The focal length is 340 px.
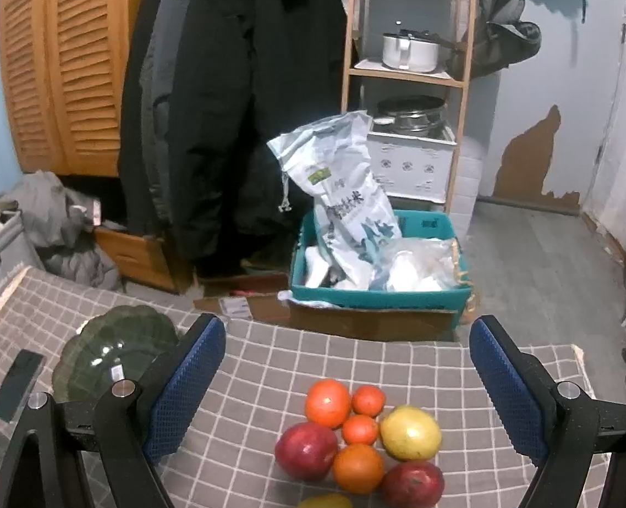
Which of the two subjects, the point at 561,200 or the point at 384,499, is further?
the point at 561,200

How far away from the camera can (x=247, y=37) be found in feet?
1.91

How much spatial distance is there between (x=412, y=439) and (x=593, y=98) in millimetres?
1770

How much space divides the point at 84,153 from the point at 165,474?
918 mm

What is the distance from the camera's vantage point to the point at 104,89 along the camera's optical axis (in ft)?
2.28

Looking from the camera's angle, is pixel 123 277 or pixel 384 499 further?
pixel 123 277

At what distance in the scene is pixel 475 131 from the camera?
0.99 metres

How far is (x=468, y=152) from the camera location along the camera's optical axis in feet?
3.43

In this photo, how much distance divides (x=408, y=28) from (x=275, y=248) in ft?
2.70

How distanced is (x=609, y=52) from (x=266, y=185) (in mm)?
1732

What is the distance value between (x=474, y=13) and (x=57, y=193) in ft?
4.10

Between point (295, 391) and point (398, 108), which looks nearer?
point (295, 391)

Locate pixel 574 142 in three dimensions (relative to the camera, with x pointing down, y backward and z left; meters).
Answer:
(-0.552, -1.282, -1.324)

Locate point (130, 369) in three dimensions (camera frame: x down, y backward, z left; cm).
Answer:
(18.5, -46.3, 29.2)

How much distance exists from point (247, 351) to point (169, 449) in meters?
0.43

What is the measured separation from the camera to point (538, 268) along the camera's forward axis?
118.2 centimetres

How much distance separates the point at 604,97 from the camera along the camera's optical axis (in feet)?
3.55

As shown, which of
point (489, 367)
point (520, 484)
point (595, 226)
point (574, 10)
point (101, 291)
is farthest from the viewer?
point (595, 226)

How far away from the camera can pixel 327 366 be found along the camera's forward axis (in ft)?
1.55

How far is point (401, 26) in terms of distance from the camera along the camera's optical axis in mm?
847

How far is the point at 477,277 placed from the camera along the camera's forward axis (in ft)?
3.84

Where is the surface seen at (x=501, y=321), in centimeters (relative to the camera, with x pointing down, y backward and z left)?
(23.6, -99.2, -62.1)

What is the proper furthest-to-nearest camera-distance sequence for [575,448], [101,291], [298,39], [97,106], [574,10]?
[574,10] → [97,106] → [298,39] → [101,291] → [575,448]
